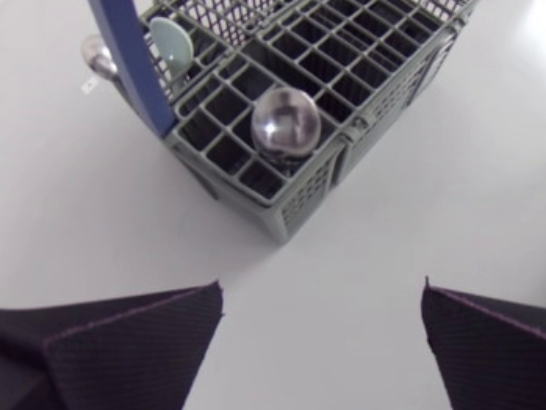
Let me know the depth of the spoon near x=285, y=121.

approx. 138mm

distance camera the surface at x=85, y=213

approx. 287mm

Estimate how far from the lens the surface at x=61, y=44 is.

approx. 347mm

What distance separates the surface at x=474, y=136 from the camera?

approx. 275mm

Compute the depth of the surface at x=38, y=129 in camera coordinates.

approx. 317mm

Tell me the distance between the camera and the surface at x=279, y=346.

approx. 247mm

